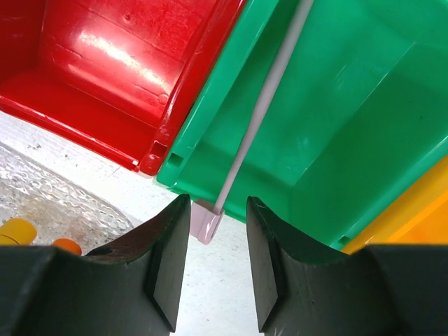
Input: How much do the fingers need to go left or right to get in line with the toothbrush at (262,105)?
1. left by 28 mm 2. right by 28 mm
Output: 2
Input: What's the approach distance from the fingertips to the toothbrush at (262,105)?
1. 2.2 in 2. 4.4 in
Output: 1
